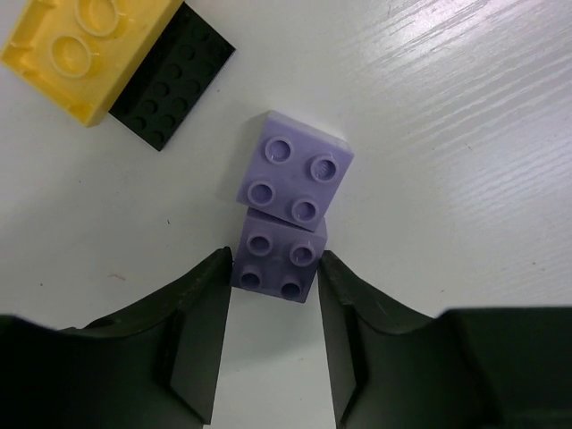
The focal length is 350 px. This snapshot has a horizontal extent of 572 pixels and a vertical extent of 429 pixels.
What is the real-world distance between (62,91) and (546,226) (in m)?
0.188

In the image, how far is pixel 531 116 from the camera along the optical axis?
12.7 centimetres

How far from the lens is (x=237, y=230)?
0.487 feet

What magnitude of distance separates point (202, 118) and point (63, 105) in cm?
4.5

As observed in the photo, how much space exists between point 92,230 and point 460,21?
0.534 ft

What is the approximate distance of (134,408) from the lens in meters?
0.062

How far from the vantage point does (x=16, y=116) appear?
0.433 ft

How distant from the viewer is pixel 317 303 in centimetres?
16.2

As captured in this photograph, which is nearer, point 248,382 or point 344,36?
point 344,36

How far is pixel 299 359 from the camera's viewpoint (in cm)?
17.6

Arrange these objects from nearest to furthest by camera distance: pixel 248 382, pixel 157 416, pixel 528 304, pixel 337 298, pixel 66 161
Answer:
pixel 157 416 < pixel 337 298 < pixel 66 161 < pixel 528 304 < pixel 248 382

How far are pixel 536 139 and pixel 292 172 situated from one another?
0.093 meters

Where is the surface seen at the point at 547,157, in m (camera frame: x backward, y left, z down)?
(-0.132, -0.098, -0.022)

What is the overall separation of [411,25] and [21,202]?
6.59 inches

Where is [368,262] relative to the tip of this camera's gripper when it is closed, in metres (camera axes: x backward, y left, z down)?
(-0.003, -0.041, 0.002)

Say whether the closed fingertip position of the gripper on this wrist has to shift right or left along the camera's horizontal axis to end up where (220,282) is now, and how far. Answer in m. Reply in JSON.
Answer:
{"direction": "left", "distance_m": 0.018}

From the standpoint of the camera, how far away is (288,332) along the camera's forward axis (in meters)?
0.169

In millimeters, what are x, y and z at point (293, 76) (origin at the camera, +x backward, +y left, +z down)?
(-124, -1, -49)

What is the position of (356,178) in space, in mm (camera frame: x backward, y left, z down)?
(-138, -26, -14)

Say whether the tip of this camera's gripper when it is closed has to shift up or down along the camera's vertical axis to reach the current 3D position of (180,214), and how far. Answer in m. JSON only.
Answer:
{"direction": "up", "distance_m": 0.019}

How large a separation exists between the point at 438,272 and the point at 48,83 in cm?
16.4

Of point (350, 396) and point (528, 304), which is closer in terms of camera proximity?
point (350, 396)

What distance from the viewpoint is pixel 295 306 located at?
16.3 centimetres

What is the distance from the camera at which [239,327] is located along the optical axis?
16.9 cm

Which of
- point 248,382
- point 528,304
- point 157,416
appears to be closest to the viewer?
point 157,416

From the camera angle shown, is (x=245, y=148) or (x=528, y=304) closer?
(x=245, y=148)

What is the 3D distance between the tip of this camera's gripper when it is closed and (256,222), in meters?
0.028
